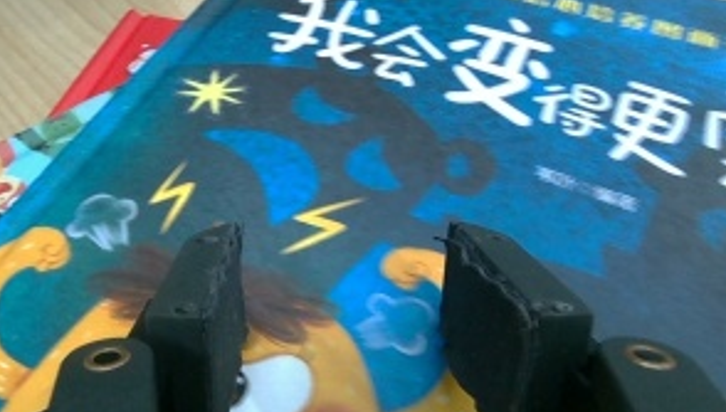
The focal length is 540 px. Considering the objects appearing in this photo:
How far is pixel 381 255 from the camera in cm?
12.0

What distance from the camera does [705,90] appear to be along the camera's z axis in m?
0.15

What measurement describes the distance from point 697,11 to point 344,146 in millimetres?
118

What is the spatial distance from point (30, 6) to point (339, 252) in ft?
0.62

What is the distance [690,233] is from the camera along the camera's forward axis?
0.419ft

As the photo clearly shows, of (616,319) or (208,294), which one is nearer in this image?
(208,294)

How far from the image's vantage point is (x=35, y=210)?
122 millimetres

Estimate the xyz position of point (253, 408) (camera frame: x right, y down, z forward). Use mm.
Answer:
(-21, 39, 99)

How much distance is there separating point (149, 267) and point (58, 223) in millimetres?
27

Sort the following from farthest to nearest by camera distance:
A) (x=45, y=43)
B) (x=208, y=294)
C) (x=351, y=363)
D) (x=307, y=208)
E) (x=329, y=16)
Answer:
(x=45, y=43) → (x=329, y=16) → (x=307, y=208) → (x=351, y=363) → (x=208, y=294)

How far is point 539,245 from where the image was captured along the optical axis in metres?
0.12

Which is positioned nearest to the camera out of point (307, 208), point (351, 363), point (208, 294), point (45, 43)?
point (208, 294)

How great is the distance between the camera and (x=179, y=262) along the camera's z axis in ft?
0.26

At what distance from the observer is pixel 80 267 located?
0.11m

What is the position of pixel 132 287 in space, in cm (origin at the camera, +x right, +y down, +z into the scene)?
(-5.1, 1.8, 11.2)

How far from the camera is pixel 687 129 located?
0.480 feet

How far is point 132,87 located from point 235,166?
0.145ft

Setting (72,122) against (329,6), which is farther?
(329,6)

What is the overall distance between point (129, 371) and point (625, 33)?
16.4cm

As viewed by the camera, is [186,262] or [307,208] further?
[307,208]

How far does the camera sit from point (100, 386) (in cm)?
5.6

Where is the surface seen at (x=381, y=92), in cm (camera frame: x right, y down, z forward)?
(0.4, -3.1, 14.9)

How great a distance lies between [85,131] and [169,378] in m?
0.10
